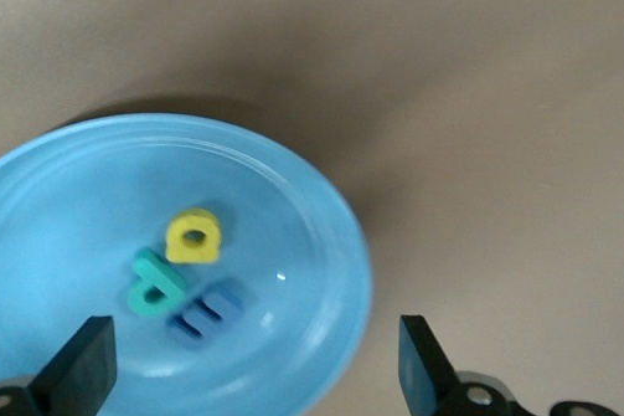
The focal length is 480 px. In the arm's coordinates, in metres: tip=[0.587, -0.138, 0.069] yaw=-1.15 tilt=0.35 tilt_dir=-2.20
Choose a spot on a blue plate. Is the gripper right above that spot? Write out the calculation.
Blue plate: at (27, 256)
Going straight down, the gripper lands at: (239, 220)
Offset right in the image: about -0.096 m
Offset up in the image: about -0.005 m
Image right, in the arm's axes = (cos(yaw), sin(yaw)) = (cos(-1.15), sin(-1.15)) = (0.408, -0.913)
Image up, in the arm's axes = (-sin(yaw), cos(yaw)) = (0.913, 0.408)
Move = offset right * image right + offset up * image up = -0.096 * (0.408, -0.913) + (-0.005) * (0.913, 0.408) = (-0.044, 0.086) m
Goal = tip + move = (0.587, -0.138) + (-0.044, 0.086) = (0.543, -0.052) m
Distance to move = sqrt((-0.044)^2 + 0.086^2) = 0.097 m
Lined up (within 0.02 m)? 0.097 >= 0.02, so no
